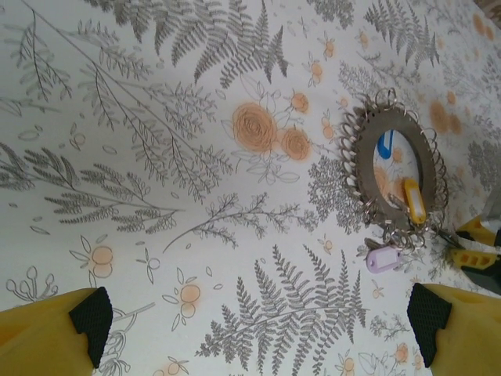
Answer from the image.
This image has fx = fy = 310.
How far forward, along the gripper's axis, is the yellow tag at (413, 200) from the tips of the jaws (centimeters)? 21.6 centimeters
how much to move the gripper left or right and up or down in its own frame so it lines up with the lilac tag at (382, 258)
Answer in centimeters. Right 12.3 centimeters / down 11.8 centimeters
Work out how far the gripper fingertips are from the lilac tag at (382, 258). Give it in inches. 9.4 inches
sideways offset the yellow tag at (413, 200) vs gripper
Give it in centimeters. Right 16.9 centimeters
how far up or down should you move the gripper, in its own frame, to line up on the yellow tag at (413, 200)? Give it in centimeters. Down 8.1 centimeters
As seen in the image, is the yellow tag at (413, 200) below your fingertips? No
